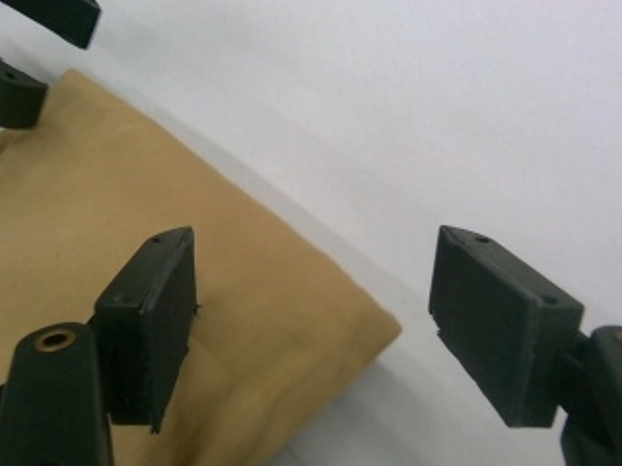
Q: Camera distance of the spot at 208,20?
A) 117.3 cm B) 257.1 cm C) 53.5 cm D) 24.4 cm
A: D)
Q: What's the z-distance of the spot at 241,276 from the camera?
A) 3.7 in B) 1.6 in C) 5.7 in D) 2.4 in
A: C)
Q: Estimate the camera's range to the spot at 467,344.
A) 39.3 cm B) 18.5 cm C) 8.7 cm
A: C)
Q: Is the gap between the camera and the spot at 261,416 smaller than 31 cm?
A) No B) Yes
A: B)
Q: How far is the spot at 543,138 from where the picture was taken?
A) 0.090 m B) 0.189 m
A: B)
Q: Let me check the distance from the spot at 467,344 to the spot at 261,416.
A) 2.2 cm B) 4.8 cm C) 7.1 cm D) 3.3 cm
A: C)
